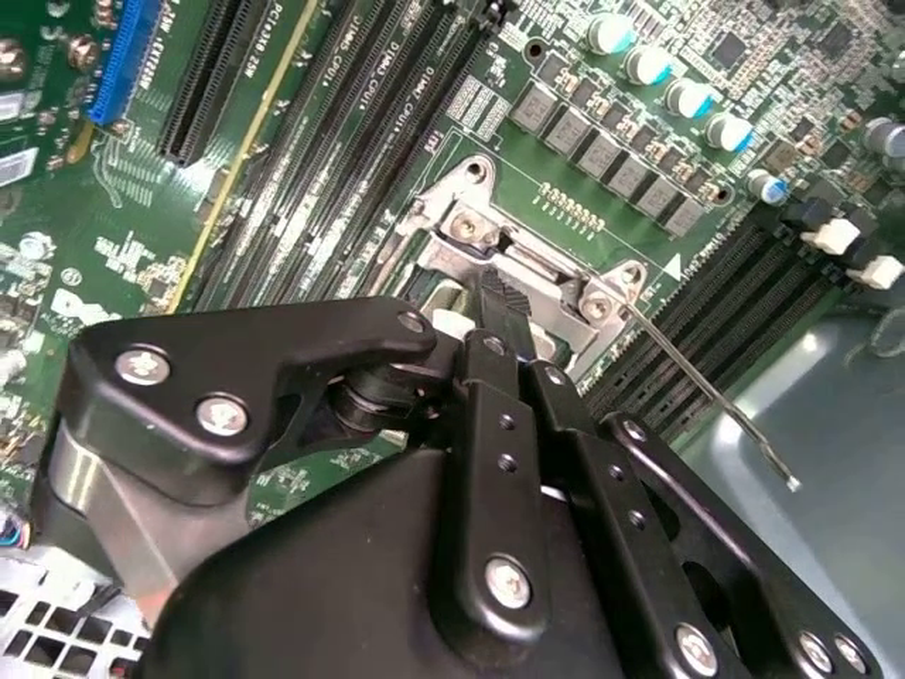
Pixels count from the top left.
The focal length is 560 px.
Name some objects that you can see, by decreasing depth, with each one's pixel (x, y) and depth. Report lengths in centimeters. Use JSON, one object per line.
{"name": "black PCIe slot", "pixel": [751, 318], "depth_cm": 17.2}
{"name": "black PCIe slot", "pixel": [720, 317], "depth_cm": 17.2}
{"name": "black PCIe slot", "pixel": [743, 246], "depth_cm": 16.0}
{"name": "black PCIe slot", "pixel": [246, 239], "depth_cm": 15.4}
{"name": "white plastic connector", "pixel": [883, 272], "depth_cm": 14.9}
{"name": "black PCIe slot", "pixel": [399, 159], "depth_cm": 14.7}
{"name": "silver cylindrical capacitor", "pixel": [768, 188], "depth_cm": 14.6}
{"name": "green motherboard", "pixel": [157, 156], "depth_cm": 14.5}
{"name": "black PCIe slot", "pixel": [310, 149], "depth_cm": 14.4}
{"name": "black PCIe slot", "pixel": [378, 137], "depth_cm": 14.4}
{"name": "silver cylindrical capacitor", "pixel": [885, 136], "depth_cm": 14.3}
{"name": "white plastic connector", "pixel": [837, 235], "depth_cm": 14.3}
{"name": "silver cylindrical capacitor", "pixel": [731, 133], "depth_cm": 13.9}
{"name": "silver cylindrical capacitor", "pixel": [686, 98], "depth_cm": 13.5}
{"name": "silver cylindrical capacitor", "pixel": [644, 64], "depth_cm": 13.1}
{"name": "silver cylindrical capacitor", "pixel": [608, 33], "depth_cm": 12.7}
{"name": "black PCIe slot", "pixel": [224, 43], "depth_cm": 12.7}
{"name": "blue connector slot", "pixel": [137, 21], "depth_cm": 12.3}

